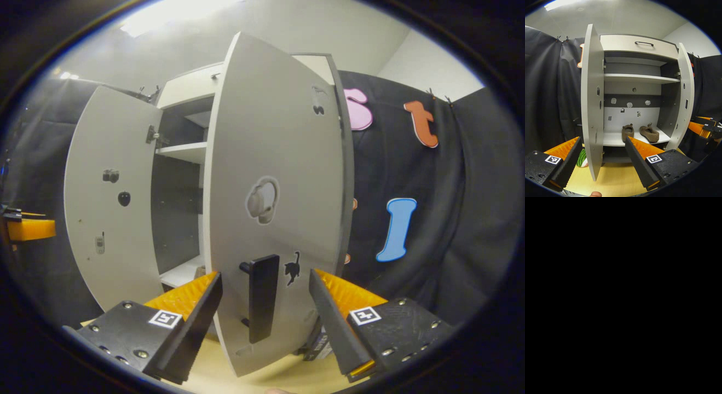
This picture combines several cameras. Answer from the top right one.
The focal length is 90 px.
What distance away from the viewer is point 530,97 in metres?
0.30

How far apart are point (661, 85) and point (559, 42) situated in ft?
3.67

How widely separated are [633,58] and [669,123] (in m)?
0.57

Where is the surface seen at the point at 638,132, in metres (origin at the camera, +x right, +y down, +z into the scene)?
(0.127, 0.291, 0.626)

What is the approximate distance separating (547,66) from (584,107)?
0.65 meters

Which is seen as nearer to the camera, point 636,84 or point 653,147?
point 653,147

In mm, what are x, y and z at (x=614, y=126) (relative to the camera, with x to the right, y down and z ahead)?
(-72, 274, 723)

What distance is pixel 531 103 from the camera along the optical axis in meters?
0.31

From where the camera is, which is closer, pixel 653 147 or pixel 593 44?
pixel 653 147

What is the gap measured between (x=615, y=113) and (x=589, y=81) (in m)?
0.57

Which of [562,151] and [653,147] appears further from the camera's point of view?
[653,147]

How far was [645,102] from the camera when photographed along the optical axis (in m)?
0.74

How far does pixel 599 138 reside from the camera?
303 millimetres

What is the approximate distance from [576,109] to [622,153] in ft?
1.92

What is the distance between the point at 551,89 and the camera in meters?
0.53

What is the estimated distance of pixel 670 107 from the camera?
1.860 feet

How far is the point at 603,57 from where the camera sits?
15.00 inches

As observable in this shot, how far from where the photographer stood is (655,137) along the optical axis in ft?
1.45

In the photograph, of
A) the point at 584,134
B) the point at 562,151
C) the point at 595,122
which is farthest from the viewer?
the point at 595,122

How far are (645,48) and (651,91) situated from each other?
42.1 centimetres

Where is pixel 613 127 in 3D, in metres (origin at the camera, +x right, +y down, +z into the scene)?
(-0.080, 0.283, 0.714)

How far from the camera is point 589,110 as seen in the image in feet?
0.61

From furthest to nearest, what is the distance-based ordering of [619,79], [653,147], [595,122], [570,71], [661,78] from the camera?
[570,71] → [619,79] → [661,78] → [595,122] → [653,147]
